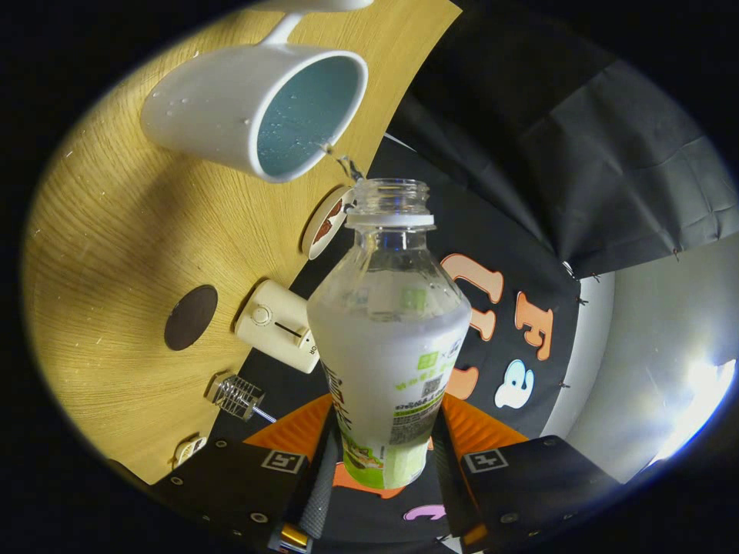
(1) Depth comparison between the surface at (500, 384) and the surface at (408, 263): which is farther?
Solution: surface at (500, 384)
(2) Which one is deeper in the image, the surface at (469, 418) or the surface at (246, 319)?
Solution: surface at (246, 319)
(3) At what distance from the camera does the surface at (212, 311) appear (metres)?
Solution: 0.276
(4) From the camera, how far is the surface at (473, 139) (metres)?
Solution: 0.787
